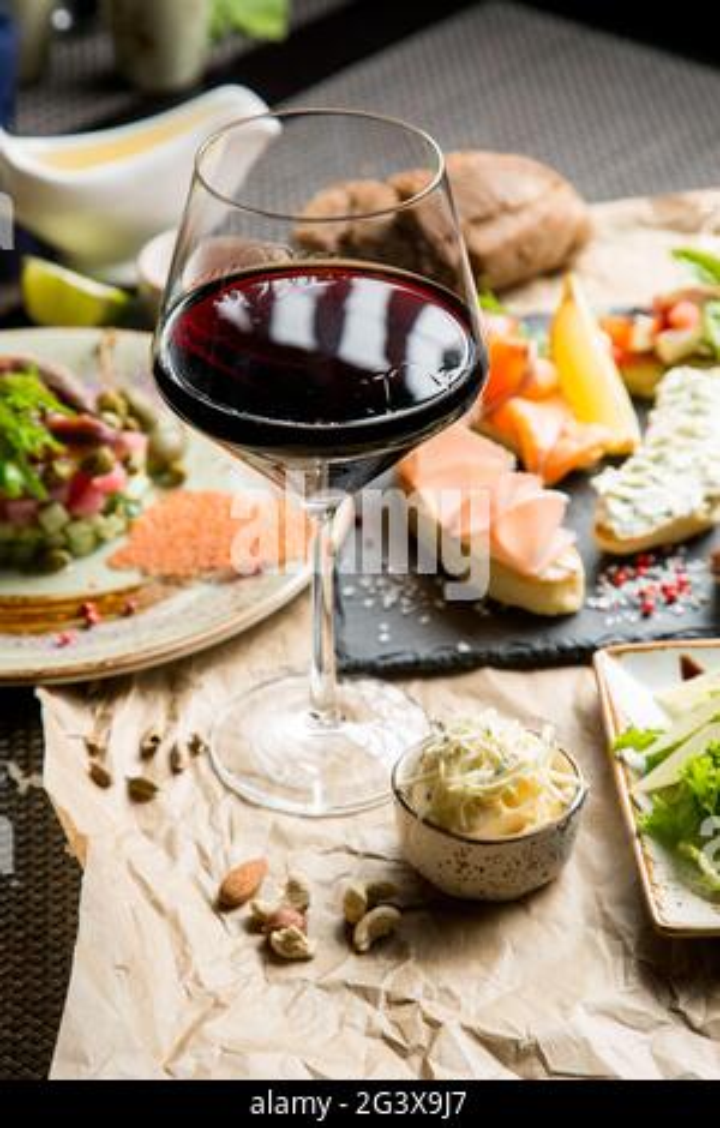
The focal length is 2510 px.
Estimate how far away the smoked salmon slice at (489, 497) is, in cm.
95.9
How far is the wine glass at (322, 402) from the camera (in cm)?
78.8
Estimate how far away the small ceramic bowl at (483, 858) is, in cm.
79.4
